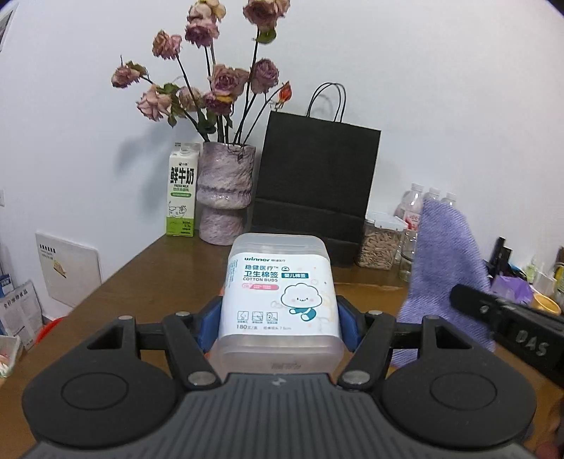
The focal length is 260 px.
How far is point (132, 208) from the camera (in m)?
0.73
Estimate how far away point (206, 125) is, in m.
0.53
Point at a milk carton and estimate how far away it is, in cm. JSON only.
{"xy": [182, 191], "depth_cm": 60.5}
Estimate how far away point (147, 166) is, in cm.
68.8
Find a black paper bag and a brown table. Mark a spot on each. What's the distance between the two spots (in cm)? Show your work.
Black paper bag: at (317, 180), depth ≈ 56.7 cm
Brown table: at (169, 268), depth ≈ 48.2 cm
Gap across the image ≈ 35.2 cm
Depth gap = 56.7 − 48.2 = 8.5 cm
Straight-line distance = √(gap across the image² + depth gap²) = √(35.2² + 8.5²) = 36.2 cm
